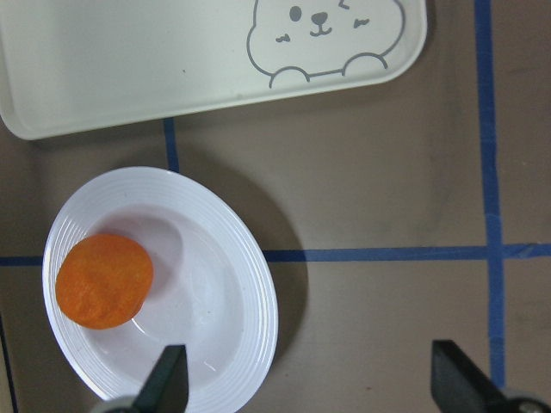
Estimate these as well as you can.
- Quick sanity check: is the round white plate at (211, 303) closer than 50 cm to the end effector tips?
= Yes
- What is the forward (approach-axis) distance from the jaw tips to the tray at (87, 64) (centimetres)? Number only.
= 20.9
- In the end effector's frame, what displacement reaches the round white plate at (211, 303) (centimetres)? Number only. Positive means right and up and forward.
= (-6.9, -4.6, 18.2)
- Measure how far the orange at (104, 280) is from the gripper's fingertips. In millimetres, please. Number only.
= 202
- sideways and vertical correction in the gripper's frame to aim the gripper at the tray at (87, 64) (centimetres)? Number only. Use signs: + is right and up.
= (-17.9, 16.0)
